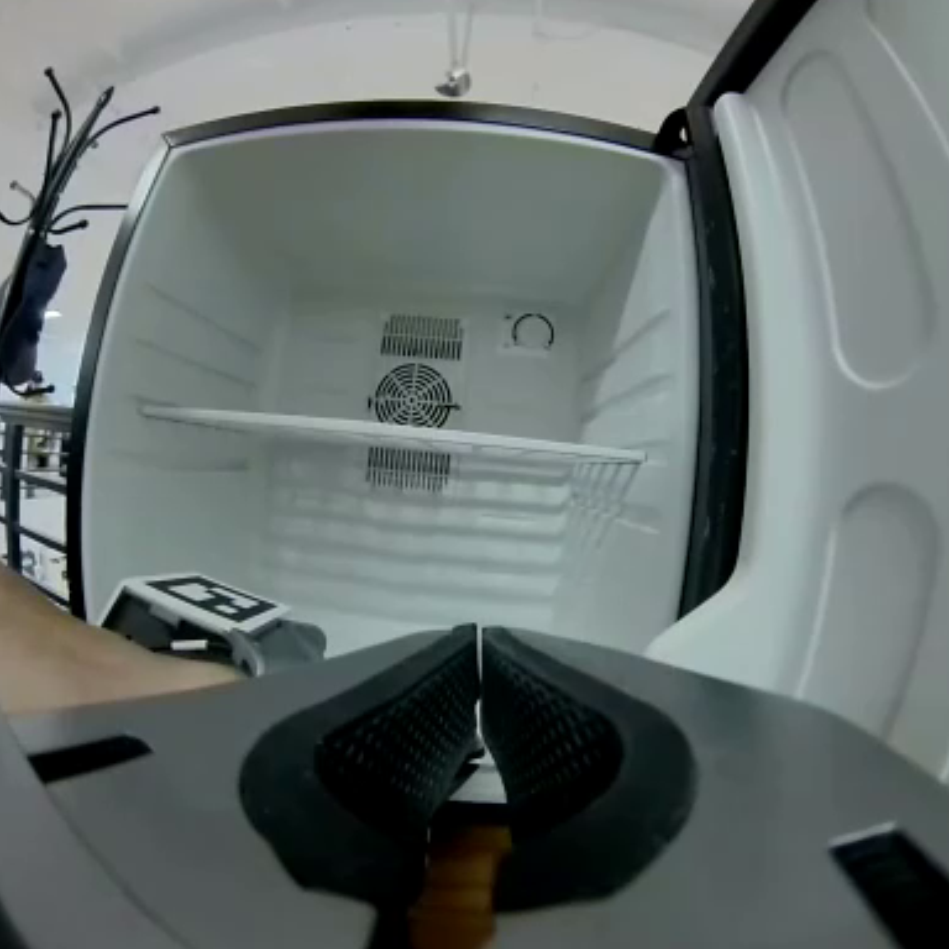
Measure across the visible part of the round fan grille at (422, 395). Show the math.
Physical size ≈ 8.9 cm
Endpoints: (375, 389), (454, 399)
Size in the image = √((454 − 375)² + (399 − 389)²) = 80 px
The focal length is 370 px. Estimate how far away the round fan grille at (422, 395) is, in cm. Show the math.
Distance from the camera = focal length × physical size ÷ size in the image = 370 × 8.9 ÷ 80 = 41.2 cm
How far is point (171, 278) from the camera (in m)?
0.243
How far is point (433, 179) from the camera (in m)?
0.255
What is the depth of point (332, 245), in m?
0.334
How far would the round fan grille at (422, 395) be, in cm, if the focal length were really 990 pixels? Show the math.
Distance from the camera = focal length × physical size ÷ size in the image = 990 × 8.9 ÷ 80 = 110.1 cm
